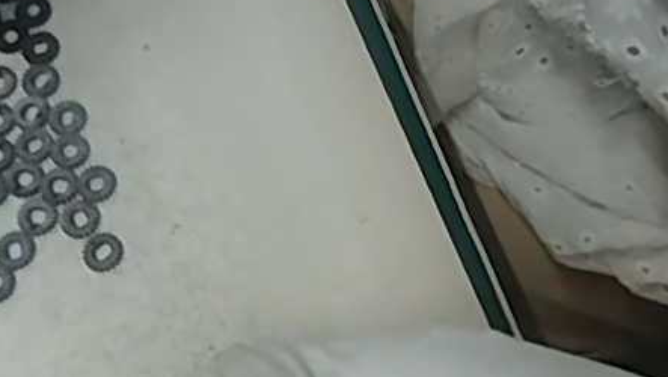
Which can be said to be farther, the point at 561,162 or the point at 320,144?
the point at 561,162

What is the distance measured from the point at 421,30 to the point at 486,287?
0.595 feet

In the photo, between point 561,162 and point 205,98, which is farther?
point 561,162

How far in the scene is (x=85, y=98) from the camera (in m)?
0.247

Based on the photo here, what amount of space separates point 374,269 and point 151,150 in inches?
2.84

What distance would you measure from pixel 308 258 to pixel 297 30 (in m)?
0.071

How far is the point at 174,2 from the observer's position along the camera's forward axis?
0.259 m

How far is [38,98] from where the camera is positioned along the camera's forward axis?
0.806 ft

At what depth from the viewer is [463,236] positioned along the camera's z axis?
0.771 feet

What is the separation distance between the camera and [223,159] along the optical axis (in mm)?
240

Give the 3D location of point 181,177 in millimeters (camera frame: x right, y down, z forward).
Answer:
(-43, -3, 239)

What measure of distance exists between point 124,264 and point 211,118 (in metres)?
0.048

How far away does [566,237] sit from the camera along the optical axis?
37.4cm

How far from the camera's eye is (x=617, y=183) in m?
0.372

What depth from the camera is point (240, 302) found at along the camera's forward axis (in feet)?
0.745

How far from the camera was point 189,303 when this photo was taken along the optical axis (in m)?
0.228

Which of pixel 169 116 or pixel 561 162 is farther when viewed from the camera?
pixel 561 162

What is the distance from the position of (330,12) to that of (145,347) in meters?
0.113

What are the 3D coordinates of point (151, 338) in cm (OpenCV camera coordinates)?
(-4.9, 4.0, 22.7)

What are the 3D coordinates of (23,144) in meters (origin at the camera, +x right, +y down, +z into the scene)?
(-0.089, -0.013, 0.242)

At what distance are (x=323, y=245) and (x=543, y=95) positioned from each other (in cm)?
19.9
